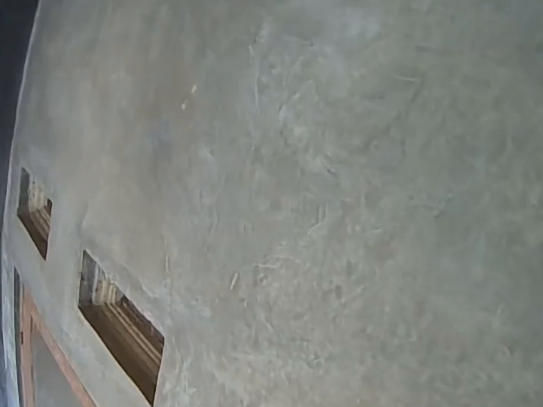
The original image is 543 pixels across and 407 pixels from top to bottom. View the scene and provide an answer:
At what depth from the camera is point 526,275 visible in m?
0.279

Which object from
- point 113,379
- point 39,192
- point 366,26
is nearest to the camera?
point 366,26

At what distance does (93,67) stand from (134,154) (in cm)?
24.7

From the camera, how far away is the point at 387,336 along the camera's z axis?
35.6 centimetres

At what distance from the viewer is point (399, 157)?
0.355 m

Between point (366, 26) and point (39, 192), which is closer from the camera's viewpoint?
point (366, 26)

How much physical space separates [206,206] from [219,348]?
0.532 ft

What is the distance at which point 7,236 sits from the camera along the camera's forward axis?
1.230 m

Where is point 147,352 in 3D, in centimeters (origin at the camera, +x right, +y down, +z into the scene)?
(-21.0, 24.7, 72.9)

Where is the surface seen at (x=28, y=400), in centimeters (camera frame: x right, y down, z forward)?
(-84.4, 65.0, 131.8)

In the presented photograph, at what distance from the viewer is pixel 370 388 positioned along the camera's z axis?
36.5 cm

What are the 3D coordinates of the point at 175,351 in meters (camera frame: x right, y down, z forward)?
(-0.127, 0.191, 0.574)

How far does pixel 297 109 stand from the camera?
430 mm

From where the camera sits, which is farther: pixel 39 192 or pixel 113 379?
pixel 39 192

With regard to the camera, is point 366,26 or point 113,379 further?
point 113,379

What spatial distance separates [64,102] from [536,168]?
2.866 feet

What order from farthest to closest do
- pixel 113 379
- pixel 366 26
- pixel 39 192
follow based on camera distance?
pixel 39 192 → pixel 113 379 → pixel 366 26

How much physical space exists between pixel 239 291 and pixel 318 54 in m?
0.254

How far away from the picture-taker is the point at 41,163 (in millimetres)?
987

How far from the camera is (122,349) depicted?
74.0cm

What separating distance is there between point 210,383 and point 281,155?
0.284 meters

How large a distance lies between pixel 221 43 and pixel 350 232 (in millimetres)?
278

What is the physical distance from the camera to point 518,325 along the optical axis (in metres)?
0.281
